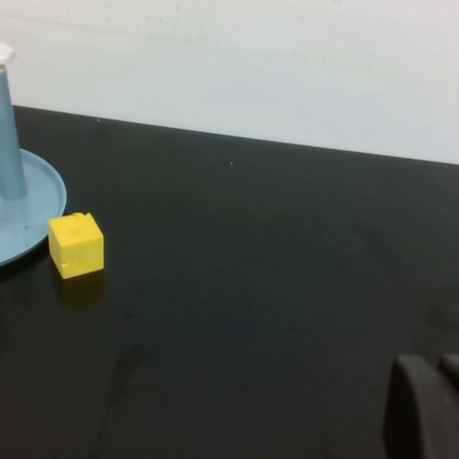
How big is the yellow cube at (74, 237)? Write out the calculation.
True size ≈ 3.6 cm
Opposite edges: (69, 216), (84, 273)
Size in pixels = √((84 - 69)² + (273 - 216)²) = 59 px
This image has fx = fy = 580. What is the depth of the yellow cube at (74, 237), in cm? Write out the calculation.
Distance = focal length × true size / size in pixels = 580 × 3.6 / 59 = 35.4 cm
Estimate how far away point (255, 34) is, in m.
0.444
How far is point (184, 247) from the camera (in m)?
0.378
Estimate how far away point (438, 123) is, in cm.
47.8
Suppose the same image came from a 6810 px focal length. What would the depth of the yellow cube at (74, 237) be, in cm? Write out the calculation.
Distance = focal length × true size / size in pixels = 6810 × 3.6 / 59 = 415.5 cm
